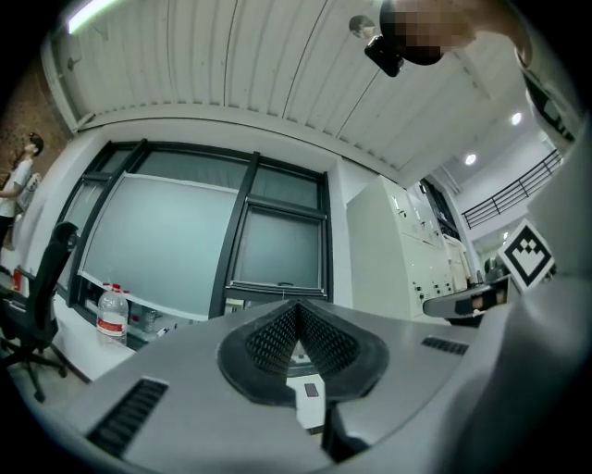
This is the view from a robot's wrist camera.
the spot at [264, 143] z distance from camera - 4.6 ft
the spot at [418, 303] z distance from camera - 1.7 ft
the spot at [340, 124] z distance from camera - 4.6 ft
